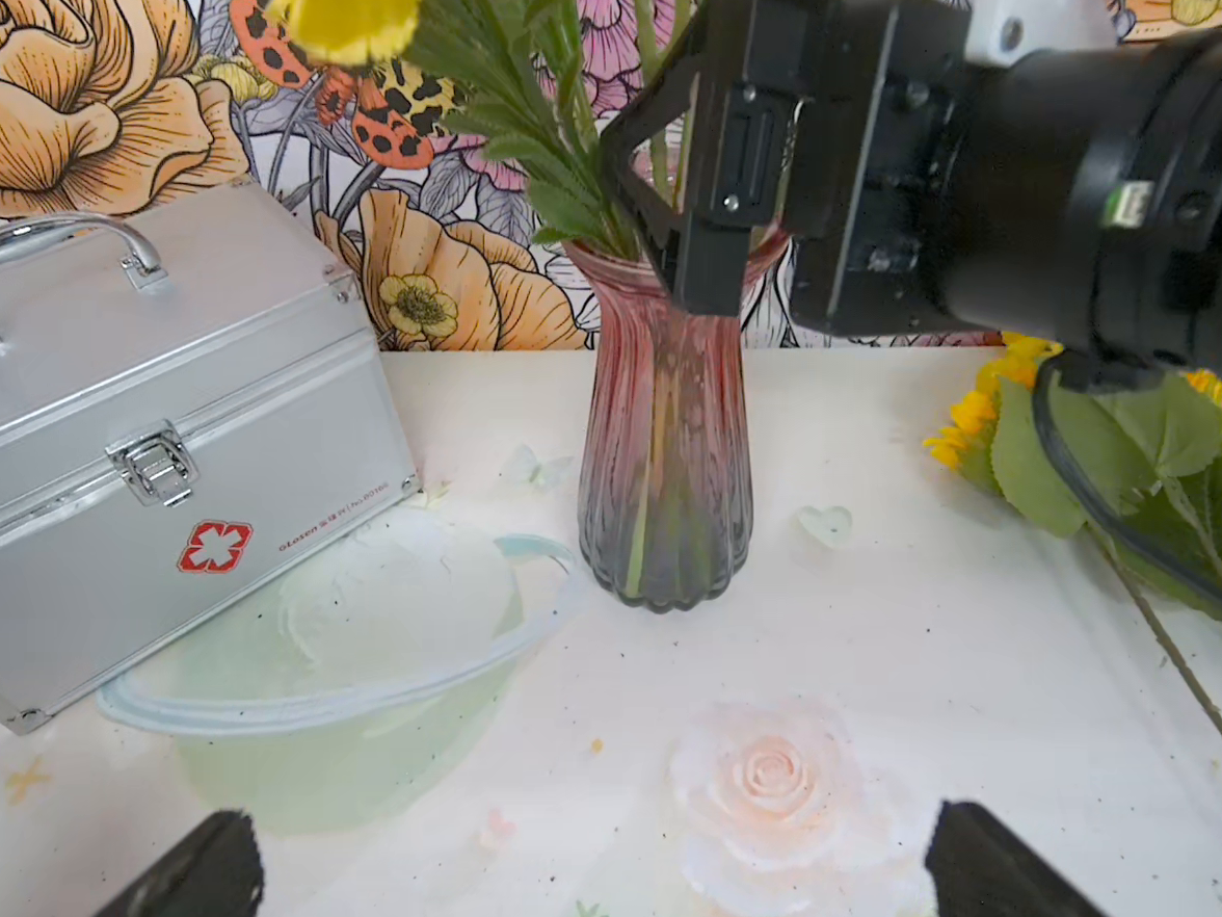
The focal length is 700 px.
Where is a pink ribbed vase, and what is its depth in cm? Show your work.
Position in the image: (668, 460)
Opposite edges: (587, 428), (745, 420)
Apparent span = √((745 - 587)² + (428 - 420)²) = 158 px
Physical span ≈ 7.8 cm
Depth = focal length × physical span / apparent span = 700 × 7.8 / 158 = 34.6 cm
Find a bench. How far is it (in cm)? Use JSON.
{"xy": [921, 610], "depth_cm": 40.0}
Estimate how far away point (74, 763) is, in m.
0.365
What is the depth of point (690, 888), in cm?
31.3
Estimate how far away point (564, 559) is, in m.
0.437
